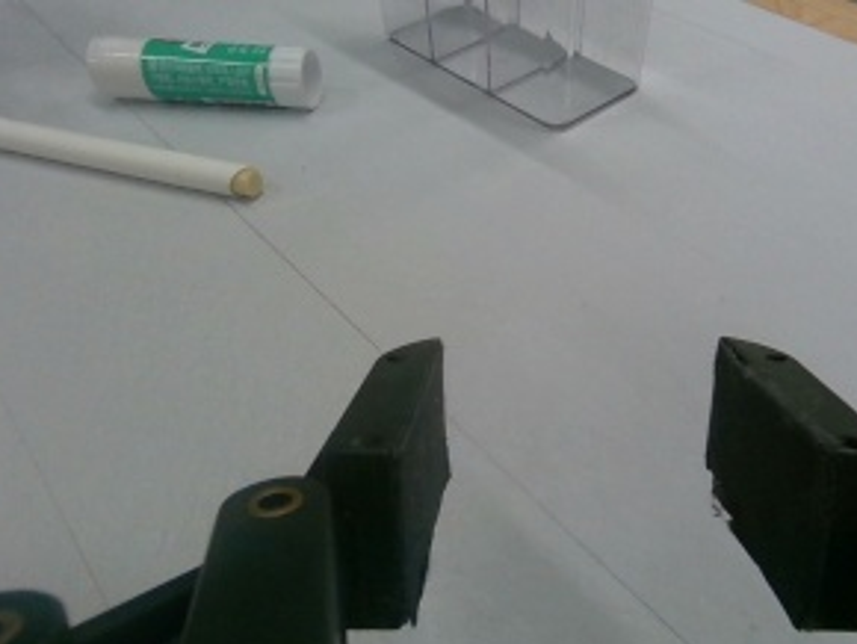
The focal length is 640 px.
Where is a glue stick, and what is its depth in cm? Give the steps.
Location: (161, 69)
Edges: (89, 65), (319, 78)
Apparent span = √((319 - 89)² + (78 - 65)²) = 230 px
True span ≈ 9.8 cm
Distance = focal length × true span / apparent span = 640 × 9.8 / 230 = 27.3 cm
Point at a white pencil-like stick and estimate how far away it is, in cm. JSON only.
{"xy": [125, 158], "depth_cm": 24.8}
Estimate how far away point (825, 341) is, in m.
0.203
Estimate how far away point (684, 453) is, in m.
0.177
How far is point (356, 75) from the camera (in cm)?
30.8
